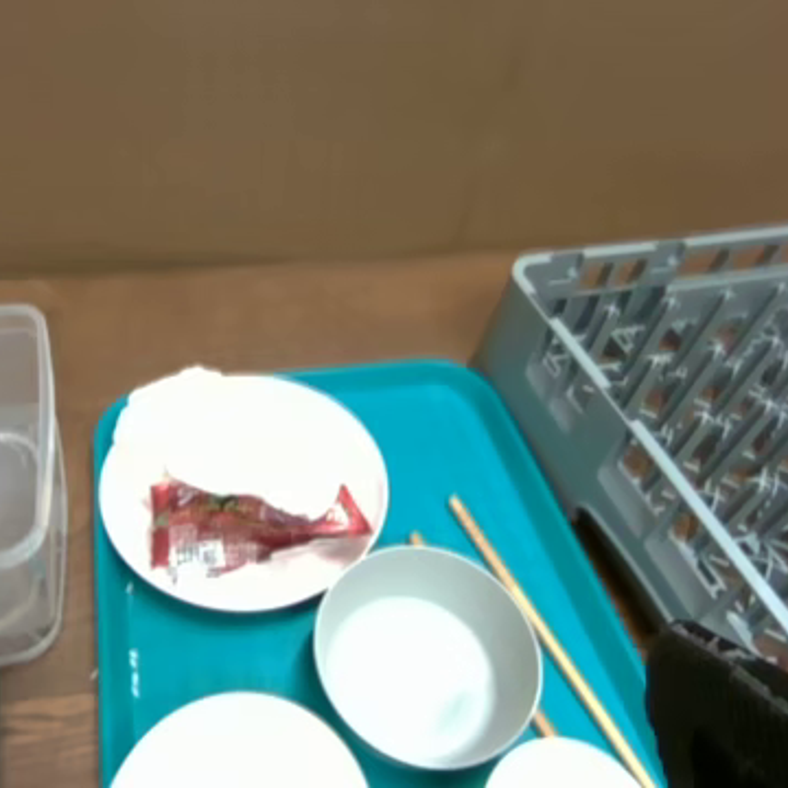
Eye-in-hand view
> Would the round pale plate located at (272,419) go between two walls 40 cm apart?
Yes.
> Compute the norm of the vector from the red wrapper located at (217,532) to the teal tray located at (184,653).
7.2 cm.
